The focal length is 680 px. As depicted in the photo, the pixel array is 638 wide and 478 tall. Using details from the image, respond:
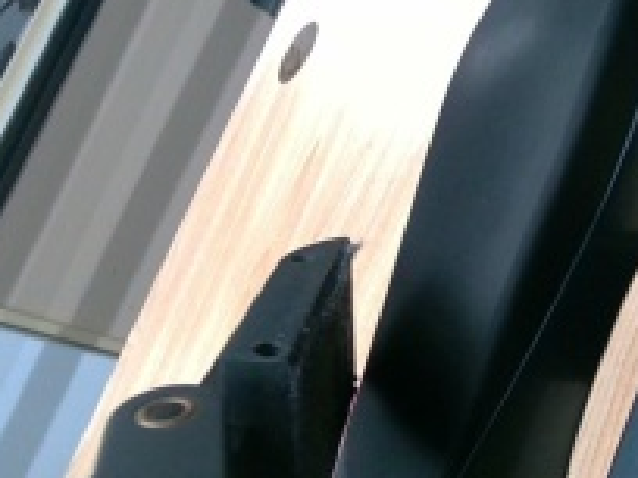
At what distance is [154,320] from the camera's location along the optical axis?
1.759 ft

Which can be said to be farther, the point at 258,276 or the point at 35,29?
the point at 35,29

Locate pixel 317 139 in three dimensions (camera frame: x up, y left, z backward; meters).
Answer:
(0.059, -0.001, -0.409)

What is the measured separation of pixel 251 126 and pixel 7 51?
143.1 cm

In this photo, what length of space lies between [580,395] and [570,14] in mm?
46

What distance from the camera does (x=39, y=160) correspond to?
1.427 meters

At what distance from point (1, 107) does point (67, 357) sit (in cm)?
49.5

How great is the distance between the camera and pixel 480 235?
0.080m

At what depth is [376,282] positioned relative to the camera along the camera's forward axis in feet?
0.973

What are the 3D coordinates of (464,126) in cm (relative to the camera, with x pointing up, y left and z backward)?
(1.5, -1.9, -8.7)

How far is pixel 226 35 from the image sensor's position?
1544 mm

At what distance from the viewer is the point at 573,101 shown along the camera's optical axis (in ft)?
0.264

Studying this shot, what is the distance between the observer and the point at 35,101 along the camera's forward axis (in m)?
1.114

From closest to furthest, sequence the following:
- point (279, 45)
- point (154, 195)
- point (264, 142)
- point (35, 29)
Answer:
point (264, 142)
point (279, 45)
point (35, 29)
point (154, 195)

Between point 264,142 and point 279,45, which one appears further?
point 279,45

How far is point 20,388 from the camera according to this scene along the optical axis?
1425 mm

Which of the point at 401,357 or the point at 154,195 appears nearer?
the point at 401,357

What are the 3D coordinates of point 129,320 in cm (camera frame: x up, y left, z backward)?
(-17.7, 39.9, -154.8)

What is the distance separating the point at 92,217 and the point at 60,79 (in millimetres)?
416

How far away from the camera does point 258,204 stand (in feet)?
1.469

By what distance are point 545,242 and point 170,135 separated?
1.505 metres

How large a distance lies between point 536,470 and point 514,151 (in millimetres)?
38

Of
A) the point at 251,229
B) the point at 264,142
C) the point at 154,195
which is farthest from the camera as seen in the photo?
the point at 154,195
